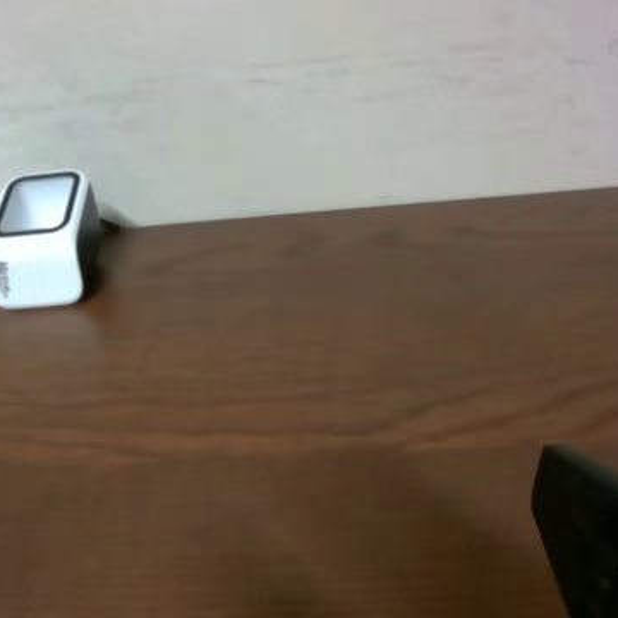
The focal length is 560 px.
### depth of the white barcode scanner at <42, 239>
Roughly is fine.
0.47 m

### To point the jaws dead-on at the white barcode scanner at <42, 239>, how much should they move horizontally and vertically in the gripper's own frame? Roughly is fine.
left 0.17 m; down 0.07 m

